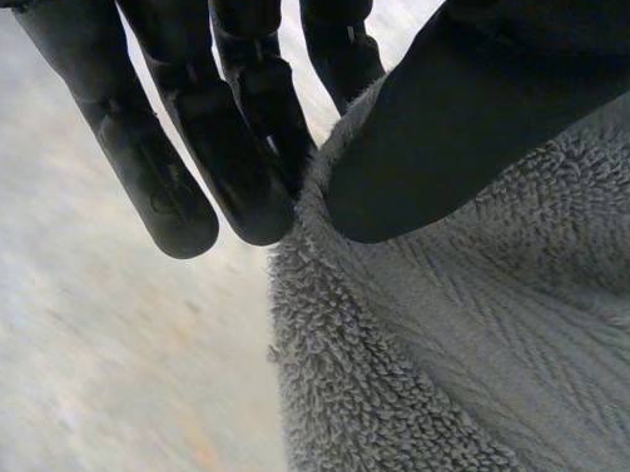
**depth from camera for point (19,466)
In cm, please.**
From the viewpoint of this photo, point (19,466) is 55.2 centimetres away.

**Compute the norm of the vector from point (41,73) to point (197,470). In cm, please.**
The actual distance between point (41,73) and point (197,470) is close to 72.6 centimetres.

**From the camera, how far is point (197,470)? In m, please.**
Looking through the camera, point (197,470) is about 0.514 metres away.

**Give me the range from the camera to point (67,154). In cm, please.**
The distance between the lens and point (67,154) is 76.6 centimetres.

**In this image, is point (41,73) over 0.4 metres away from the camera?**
yep

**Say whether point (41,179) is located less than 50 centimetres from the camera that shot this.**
nope

